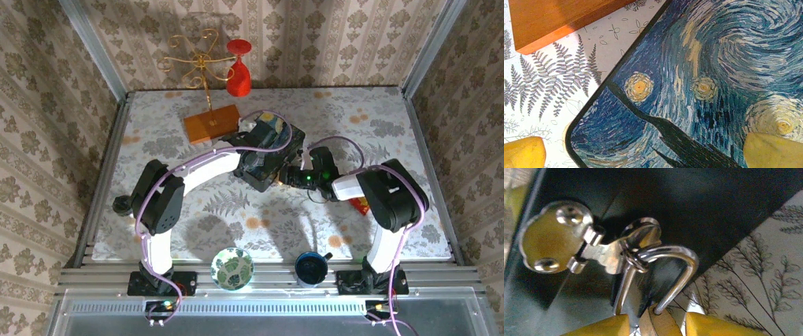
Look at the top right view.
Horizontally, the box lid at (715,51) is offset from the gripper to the right.
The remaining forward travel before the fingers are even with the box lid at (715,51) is 0.032 m.
